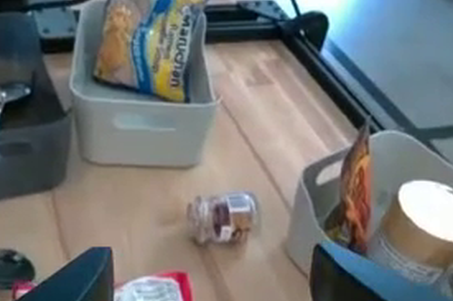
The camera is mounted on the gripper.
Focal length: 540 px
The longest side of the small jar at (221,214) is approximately 0.059 m.
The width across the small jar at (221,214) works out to 0.038 m.
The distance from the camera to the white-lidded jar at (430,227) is 0.347 m.
